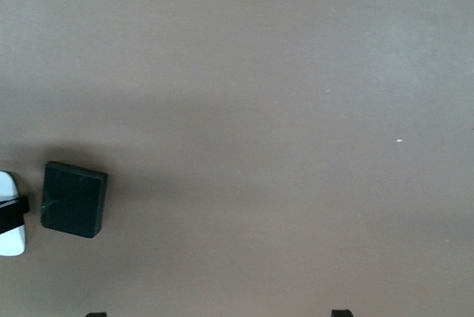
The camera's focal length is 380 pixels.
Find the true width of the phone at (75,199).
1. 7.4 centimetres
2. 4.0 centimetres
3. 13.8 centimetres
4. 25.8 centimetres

1

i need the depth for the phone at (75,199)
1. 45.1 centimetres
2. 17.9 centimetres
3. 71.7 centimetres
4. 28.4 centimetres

1

